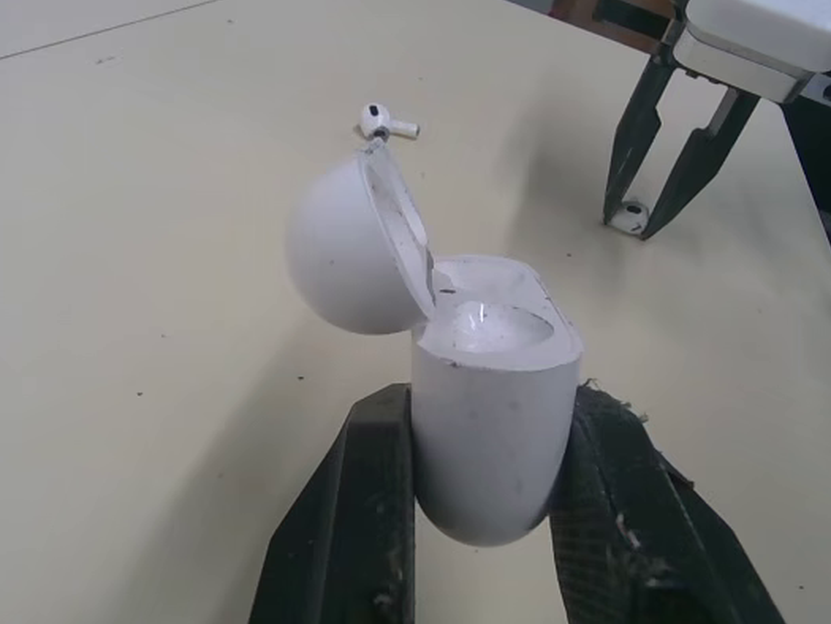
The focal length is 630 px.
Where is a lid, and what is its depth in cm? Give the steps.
Pixel: (358, 257)
Edge pixels: (324, 176), (394, 332)
Span in the image = √((394 − 324)² + (332 − 176)²) = 171 px
Real span ≈ 2.1 cm
Depth = focal length × real span ÷ span in the image = 630 × 2.1 ÷ 171 = 7.7 cm
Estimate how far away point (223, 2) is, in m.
0.375
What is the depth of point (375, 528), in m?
0.063
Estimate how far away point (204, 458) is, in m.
0.157
